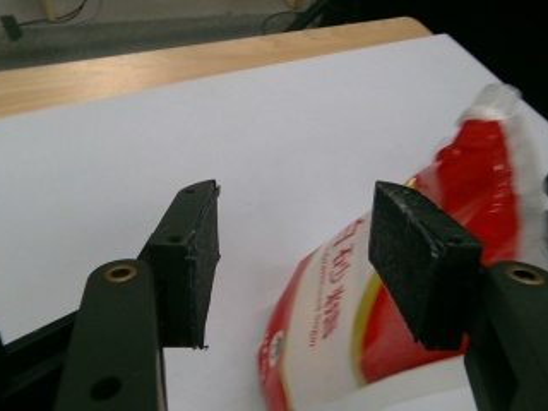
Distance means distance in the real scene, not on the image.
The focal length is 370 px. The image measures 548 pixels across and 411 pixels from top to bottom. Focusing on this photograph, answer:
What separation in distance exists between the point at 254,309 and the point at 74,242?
0.465 ft

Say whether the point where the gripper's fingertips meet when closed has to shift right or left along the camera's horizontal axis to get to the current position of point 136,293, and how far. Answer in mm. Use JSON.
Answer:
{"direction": "left", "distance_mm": 30}

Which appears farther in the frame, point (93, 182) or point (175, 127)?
point (175, 127)

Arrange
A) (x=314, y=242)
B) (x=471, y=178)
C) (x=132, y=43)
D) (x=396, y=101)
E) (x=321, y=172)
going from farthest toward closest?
(x=132, y=43) > (x=396, y=101) > (x=321, y=172) > (x=314, y=242) > (x=471, y=178)

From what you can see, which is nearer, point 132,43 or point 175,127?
point 175,127

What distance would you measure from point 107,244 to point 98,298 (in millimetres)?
230

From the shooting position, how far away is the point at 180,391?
235 mm

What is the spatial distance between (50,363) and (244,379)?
209 millimetres

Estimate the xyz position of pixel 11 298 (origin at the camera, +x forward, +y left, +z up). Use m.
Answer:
(0.234, 0.172, -0.061)

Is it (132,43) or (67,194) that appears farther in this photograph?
(132,43)

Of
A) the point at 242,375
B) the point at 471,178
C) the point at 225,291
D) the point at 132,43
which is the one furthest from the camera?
the point at 132,43

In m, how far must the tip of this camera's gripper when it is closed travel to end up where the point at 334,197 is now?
0.262

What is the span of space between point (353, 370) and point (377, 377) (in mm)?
12

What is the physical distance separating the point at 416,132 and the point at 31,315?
17.19 inches

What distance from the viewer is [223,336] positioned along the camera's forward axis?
26.2 cm

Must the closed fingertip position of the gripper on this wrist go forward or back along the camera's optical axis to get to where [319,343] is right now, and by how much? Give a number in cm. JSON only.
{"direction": "forward", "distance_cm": 6.4}

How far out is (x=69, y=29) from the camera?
4.660 ft

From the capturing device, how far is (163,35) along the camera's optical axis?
1.559 m

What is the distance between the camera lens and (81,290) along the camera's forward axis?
0.249 metres

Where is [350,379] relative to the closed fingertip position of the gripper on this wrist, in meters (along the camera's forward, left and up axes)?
(0.039, -0.025, -0.068)

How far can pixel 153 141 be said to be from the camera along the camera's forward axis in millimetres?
338

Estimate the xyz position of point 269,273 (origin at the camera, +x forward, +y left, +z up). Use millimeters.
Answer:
(301, 4, -55)

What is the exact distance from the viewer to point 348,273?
179 millimetres

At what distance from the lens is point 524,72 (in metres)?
0.812

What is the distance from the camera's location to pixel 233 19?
1756mm

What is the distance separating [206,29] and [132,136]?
59.91 inches

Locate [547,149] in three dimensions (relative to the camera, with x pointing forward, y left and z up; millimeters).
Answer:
(529, -379, 77)
